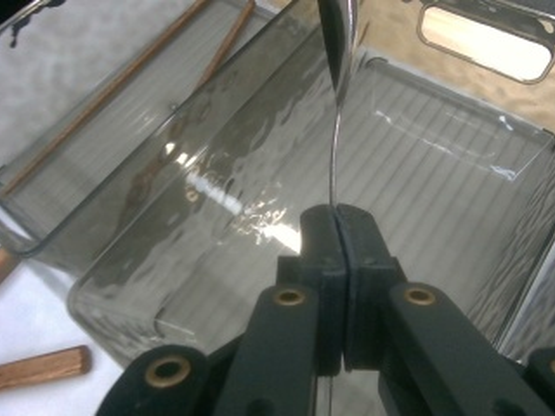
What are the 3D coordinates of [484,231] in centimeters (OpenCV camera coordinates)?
(12.9, 1.5, 22.6)

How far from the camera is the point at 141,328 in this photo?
0.704 feet

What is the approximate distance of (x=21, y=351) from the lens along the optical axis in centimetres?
23.8

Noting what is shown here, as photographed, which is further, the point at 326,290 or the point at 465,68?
the point at 465,68

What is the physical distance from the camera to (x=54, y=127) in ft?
1.018

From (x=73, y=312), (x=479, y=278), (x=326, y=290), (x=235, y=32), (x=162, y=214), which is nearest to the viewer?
(x=326, y=290)

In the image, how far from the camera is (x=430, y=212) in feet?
0.772

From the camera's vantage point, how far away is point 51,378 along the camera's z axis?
0.720 feet

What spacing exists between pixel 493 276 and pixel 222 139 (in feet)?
0.568

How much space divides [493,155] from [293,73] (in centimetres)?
14.5

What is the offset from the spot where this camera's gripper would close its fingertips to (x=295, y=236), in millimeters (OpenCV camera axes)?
(-3, 12, 130)

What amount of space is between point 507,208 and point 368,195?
0.287 feet

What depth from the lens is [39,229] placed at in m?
0.269

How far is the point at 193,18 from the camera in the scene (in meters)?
0.344

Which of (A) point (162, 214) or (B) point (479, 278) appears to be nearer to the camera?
(A) point (162, 214)

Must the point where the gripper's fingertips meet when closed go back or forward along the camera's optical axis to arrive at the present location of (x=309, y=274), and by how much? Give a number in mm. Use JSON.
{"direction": "back", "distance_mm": 36}

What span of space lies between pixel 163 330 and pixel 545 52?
27.5 cm

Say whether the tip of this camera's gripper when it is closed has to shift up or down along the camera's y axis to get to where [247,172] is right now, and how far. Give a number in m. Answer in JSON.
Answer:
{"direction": "up", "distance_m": 0.029}

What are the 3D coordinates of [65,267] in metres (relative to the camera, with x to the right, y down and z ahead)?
(-0.109, 0.031, 0.200)

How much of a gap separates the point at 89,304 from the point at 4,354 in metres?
0.117

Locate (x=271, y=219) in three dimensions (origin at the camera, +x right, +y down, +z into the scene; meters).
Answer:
(-0.004, 0.007, 0.248)

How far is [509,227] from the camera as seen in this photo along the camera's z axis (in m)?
0.225

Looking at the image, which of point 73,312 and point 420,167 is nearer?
point 73,312

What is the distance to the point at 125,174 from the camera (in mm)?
192

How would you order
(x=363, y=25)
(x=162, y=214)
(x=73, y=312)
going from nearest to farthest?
(x=73, y=312) → (x=162, y=214) → (x=363, y=25)

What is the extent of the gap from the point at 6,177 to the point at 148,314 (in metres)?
0.169

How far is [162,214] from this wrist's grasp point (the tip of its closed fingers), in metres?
0.108
